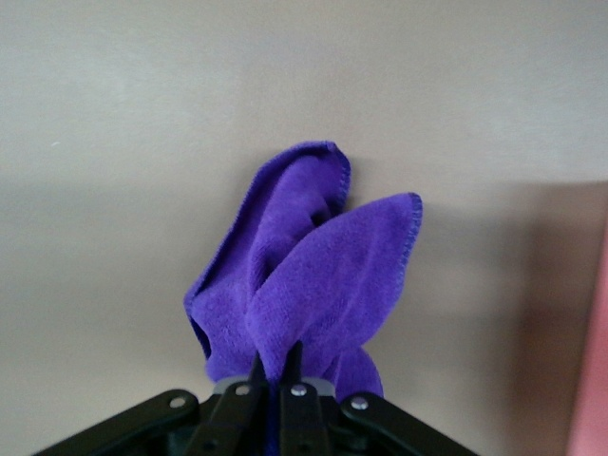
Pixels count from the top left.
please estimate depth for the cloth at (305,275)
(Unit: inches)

7.0 inches

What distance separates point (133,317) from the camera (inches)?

10.6 inches

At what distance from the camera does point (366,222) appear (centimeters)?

20.3 centimeters

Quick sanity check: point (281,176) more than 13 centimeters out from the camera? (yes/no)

Yes

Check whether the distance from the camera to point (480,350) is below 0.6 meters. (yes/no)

Yes

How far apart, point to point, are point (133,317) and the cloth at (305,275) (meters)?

0.163 meters

